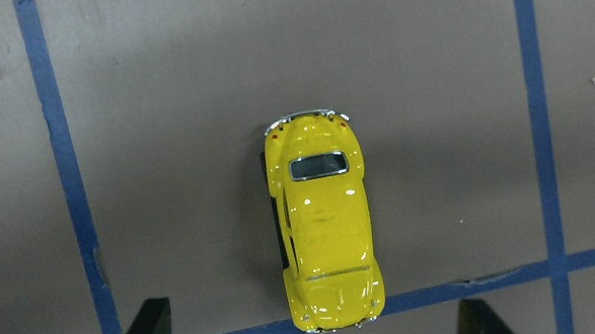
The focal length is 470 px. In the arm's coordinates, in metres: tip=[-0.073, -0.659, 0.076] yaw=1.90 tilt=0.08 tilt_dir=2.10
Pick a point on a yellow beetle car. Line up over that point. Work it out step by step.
Yellow beetle car: at (312, 158)
Where the gripper would land: (292, 257)
Offset right in the image: about 0.010 m
Offset up in the image: about 0.044 m
Image right, in the arm's axes = (cos(yaw), sin(yaw)) = (cos(1.90), sin(1.90)) = (-0.323, 0.946)
Image up, in the arm's axes = (-sin(yaw), cos(yaw)) = (-0.946, -0.323)
Move = offset right * image right + offset up * image up = 0.010 * (-0.323, 0.946) + 0.044 * (-0.946, -0.323) = (-0.045, -0.005) m
Target = tip + move = (-0.073, -0.659) + (-0.045, -0.005) = (-0.118, -0.664) m
Length of the move = sqrt((-0.045)^2 + (-0.005)^2) = 0.045 m
Lined up before moving (within 0.02 m)? 0.045 >= 0.02, so no
